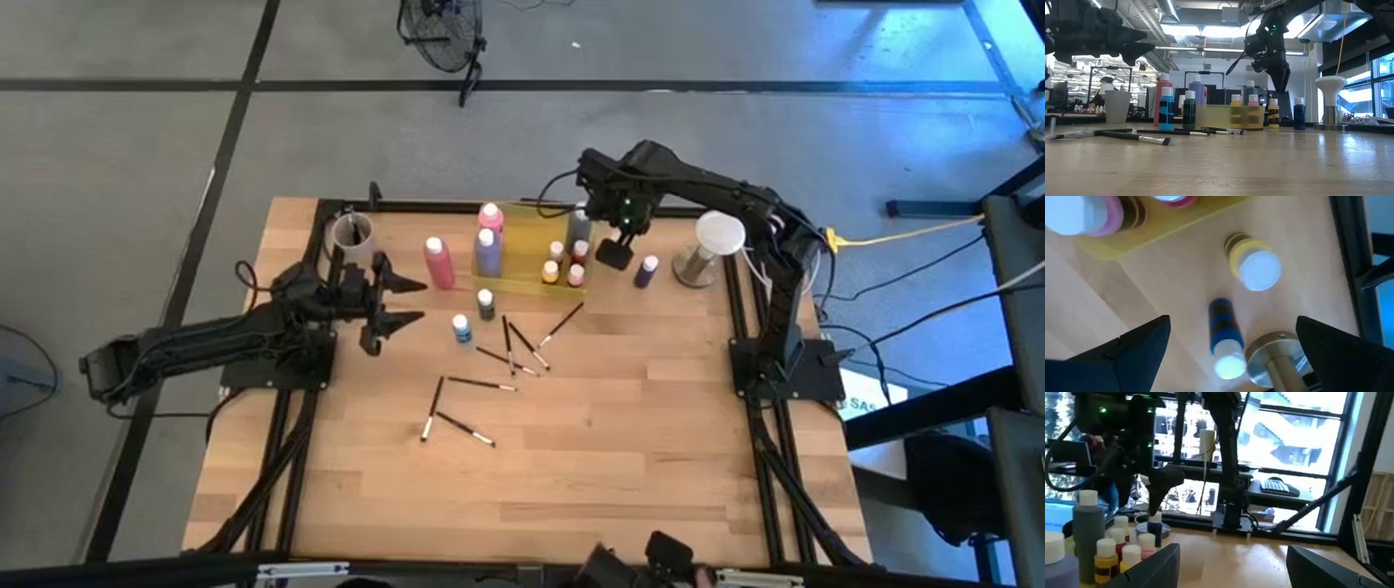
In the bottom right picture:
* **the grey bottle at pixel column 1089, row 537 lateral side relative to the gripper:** left
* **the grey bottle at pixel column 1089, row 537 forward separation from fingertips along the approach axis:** 0.26 metres
